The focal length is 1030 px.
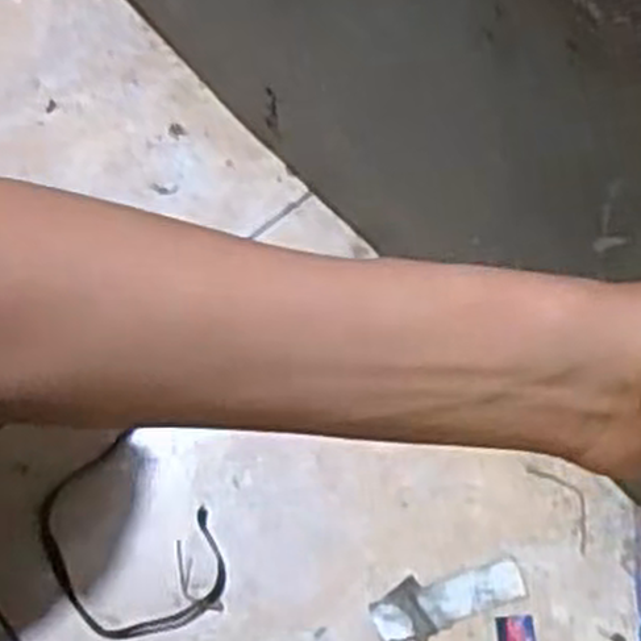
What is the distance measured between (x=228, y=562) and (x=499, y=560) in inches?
6.71

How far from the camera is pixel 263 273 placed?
1.097 feet

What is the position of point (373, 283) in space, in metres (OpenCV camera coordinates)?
(0.017, -0.012, 0.334)

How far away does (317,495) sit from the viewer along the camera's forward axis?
0.68 meters

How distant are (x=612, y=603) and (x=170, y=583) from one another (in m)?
0.27

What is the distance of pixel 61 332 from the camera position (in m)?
0.33

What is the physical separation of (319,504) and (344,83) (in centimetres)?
26.9

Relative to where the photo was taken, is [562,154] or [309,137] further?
[309,137]

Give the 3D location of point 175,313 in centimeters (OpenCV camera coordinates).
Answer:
(-4.6, -0.2, 33.0)

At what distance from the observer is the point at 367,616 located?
0.66 m

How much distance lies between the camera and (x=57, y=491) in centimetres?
67.8

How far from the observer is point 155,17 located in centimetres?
79.6

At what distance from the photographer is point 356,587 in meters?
0.66

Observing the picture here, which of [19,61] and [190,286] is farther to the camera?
[19,61]

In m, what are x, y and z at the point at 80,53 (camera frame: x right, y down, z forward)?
(-0.204, -0.227, 0.851)

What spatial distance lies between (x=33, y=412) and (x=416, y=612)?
37.8 cm

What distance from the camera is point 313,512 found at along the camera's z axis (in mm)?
678

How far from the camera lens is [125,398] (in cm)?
34.3

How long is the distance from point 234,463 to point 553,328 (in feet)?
1.28

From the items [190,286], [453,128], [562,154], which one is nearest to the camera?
[190,286]

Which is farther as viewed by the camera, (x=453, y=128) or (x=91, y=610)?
(x=91, y=610)

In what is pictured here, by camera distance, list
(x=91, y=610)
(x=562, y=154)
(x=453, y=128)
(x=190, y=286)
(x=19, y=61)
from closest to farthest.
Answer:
1. (x=190, y=286)
2. (x=562, y=154)
3. (x=453, y=128)
4. (x=91, y=610)
5. (x=19, y=61)

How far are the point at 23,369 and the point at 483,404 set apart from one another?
14.8 cm
